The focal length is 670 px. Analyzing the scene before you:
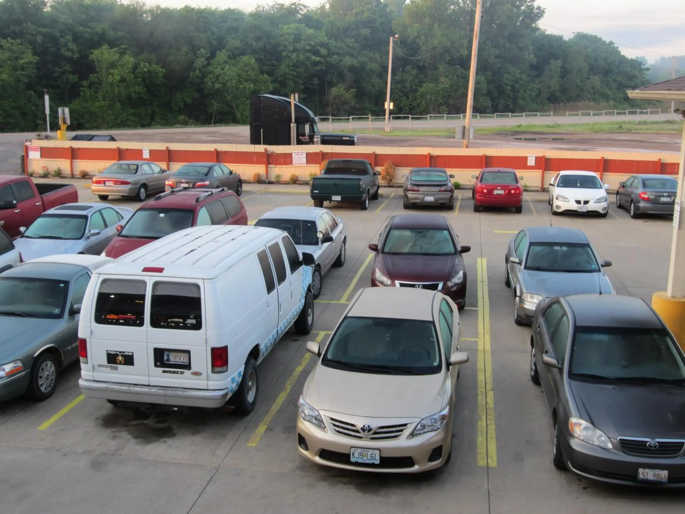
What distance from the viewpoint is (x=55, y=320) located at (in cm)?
923

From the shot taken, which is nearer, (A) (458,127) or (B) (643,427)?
(B) (643,427)

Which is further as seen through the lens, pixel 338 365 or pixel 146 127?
pixel 146 127

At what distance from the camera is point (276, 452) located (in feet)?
24.3

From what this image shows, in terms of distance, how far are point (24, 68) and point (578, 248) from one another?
66881 mm

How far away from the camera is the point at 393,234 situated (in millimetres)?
13109

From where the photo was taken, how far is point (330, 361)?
7.51 m

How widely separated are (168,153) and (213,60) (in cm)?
5304

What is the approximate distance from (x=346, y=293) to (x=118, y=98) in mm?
66394

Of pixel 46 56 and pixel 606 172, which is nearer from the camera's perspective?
pixel 606 172

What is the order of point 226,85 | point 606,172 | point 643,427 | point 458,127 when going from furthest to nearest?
point 226,85 → point 458,127 → point 606,172 → point 643,427

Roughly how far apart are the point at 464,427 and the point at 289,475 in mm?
2292

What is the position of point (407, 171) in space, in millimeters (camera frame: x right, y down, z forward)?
(2819, -3708, 28828)

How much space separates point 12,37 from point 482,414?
243ft

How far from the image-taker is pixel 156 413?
27.4 ft

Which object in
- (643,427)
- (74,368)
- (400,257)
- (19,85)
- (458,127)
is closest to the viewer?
(643,427)

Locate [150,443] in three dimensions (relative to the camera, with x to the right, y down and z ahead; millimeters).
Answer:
(-2188, 2128, 7590)

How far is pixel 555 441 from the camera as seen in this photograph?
7.00 meters

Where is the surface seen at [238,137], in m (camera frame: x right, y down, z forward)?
(-8.83, -10.13, 56.38)

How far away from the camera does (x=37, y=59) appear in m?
66.9

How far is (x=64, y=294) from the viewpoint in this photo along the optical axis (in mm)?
9586

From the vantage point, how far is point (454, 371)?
313 inches

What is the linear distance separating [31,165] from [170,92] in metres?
50.2
